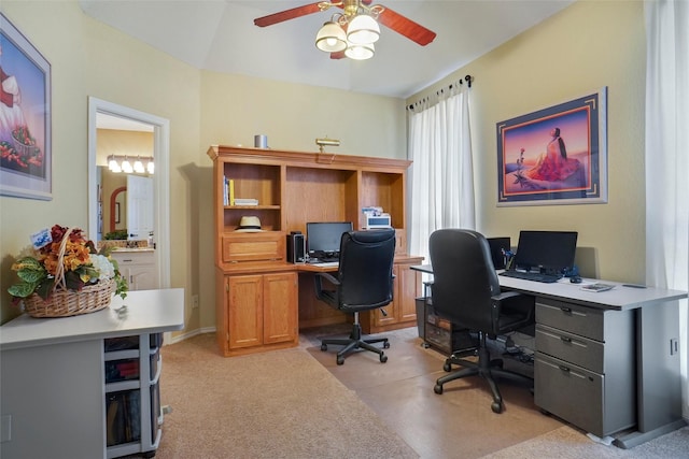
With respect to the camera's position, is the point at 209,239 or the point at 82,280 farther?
the point at 209,239

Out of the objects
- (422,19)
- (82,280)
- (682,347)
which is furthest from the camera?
(422,19)

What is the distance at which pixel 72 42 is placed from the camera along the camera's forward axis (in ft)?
7.72

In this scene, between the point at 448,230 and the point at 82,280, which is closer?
the point at 82,280

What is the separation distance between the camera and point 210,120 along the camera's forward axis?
3730 millimetres

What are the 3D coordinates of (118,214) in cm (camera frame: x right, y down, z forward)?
(-314, -21, 497)

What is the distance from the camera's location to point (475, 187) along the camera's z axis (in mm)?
3564

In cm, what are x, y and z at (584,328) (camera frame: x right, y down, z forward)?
(129, 53, 193)

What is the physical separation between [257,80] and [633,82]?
332cm

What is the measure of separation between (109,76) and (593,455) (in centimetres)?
409

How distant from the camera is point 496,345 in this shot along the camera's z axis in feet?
10.9

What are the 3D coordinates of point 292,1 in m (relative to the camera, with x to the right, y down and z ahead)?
(-0.46, -1.99, 3.12)

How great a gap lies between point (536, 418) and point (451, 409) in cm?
48

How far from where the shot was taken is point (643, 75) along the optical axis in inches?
89.0

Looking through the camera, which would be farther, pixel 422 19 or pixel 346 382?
pixel 422 19

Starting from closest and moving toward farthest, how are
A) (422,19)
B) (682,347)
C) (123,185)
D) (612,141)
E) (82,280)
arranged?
(82,280) < (682,347) < (612,141) < (422,19) < (123,185)

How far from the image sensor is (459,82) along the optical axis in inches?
146

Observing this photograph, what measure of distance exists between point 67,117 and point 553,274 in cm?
345

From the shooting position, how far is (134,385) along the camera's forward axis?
1715 millimetres

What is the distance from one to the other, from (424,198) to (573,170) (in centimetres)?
174

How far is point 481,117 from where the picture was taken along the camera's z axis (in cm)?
348

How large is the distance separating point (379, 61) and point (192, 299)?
10.8 feet

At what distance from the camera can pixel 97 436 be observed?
1.53 metres
